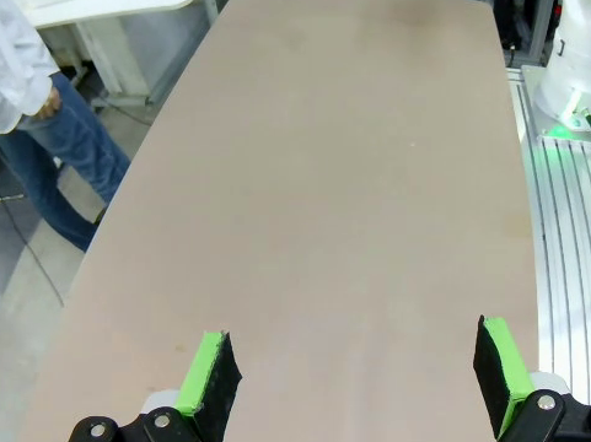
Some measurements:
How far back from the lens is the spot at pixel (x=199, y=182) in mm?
644 millimetres
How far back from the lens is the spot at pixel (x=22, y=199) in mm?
1976 millimetres
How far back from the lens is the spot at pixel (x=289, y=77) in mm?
759 millimetres
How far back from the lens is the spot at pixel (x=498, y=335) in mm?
111 millimetres
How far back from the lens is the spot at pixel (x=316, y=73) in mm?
759 millimetres
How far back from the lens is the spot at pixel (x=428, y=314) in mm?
488 millimetres
